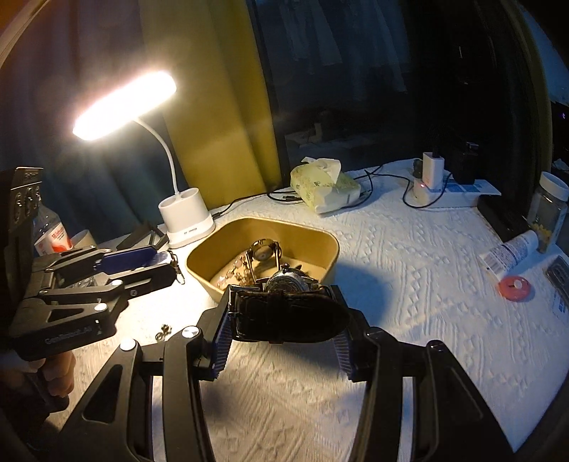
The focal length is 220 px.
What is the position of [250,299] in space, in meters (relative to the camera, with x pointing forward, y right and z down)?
(0.087, -0.013, 0.026)

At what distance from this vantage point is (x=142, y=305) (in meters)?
0.259

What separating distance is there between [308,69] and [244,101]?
0.169 m

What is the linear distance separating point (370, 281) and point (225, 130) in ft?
1.185

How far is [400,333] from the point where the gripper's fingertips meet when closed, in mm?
126

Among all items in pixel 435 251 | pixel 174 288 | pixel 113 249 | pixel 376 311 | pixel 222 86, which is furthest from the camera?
pixel 113 249

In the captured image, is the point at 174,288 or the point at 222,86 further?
the point at 222,86

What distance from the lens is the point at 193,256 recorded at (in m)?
0.251

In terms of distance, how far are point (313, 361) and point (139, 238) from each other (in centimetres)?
44.8

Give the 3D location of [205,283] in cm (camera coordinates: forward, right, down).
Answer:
(19.9, -7.3, 4.6)

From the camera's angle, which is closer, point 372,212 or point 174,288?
point 174,288

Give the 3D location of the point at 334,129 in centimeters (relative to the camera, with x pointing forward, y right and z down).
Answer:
(45.1, 12.0, -24.5)

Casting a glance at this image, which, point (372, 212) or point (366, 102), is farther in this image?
point (366, 102)

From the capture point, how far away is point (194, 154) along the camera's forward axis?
403 millimetres

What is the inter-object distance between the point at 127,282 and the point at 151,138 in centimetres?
39.0

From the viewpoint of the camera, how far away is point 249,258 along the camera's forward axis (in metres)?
0.260

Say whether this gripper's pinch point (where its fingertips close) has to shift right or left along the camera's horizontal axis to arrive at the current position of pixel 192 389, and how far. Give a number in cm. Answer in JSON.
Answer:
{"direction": "left", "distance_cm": 2.7}

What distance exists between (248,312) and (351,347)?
0.044m

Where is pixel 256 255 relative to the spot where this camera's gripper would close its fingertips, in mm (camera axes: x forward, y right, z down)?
(135, -32, -12)

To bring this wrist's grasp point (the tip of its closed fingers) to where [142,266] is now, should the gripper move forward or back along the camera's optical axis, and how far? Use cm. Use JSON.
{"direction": "forward", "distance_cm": 3.8}

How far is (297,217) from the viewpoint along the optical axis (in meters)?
0.377

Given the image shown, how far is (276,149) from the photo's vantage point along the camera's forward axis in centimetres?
44.2

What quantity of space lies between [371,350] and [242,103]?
41.9cm

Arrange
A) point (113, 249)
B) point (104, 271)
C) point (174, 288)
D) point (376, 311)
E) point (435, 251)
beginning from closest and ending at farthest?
point (104, 271), point (376, 311), point (435, 251), point (174, 288), point (113, 249)

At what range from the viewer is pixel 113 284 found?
10.6cm

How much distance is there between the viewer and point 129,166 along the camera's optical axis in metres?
0.380

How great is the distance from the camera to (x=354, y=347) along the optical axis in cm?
6.9
